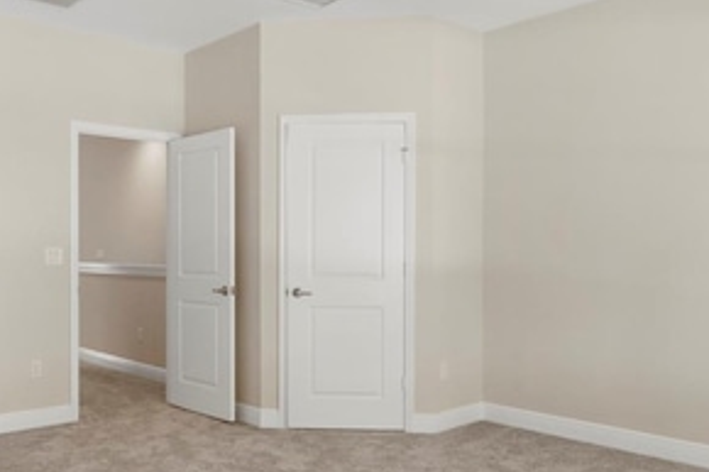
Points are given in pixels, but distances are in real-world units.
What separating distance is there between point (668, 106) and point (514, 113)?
40.6 inches

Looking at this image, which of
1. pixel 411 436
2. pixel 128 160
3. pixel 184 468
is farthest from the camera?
pixel 128 160

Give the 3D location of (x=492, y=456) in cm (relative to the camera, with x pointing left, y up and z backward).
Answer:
(-81, -131, -429)

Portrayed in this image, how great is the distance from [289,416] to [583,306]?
2057mm

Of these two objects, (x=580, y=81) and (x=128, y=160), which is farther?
(x=128, y=160)

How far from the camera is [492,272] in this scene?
5.27 m

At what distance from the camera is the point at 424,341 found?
16.1 feet

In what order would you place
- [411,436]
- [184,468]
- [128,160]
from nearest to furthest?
[184,468] → [411,436] → [128,160]

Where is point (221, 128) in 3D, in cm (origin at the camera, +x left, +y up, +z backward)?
(99, 78, -525)

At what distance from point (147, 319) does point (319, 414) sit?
283 centimetres

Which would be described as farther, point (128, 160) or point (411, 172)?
point (128, 160)

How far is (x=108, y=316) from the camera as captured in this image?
7485 mm

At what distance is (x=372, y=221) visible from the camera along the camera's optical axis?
493 cm

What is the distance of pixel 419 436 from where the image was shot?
185 inches

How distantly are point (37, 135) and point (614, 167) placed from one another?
3.78 metres

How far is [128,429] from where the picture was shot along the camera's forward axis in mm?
4675

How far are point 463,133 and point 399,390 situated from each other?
1855mm

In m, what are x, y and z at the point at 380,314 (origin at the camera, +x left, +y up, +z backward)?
(-0.16, -0.54, -4.90)

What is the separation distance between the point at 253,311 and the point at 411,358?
3.75 feet

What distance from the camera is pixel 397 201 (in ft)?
16.2

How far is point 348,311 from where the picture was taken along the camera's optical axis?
4.91 m

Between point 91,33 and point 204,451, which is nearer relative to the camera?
point 204,451

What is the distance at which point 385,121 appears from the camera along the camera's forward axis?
195 inches
